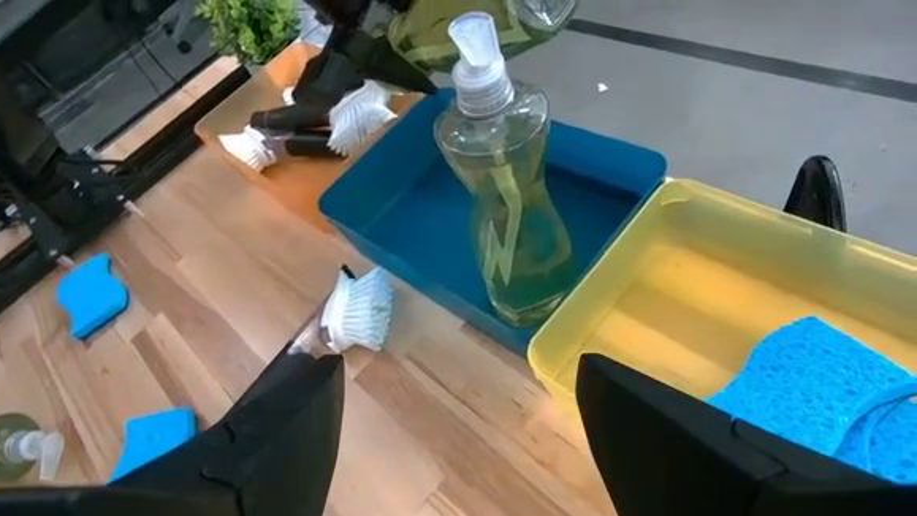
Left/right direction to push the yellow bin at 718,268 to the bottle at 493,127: left.
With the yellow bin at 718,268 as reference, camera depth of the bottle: closer.
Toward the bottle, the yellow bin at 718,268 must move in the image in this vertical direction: up.
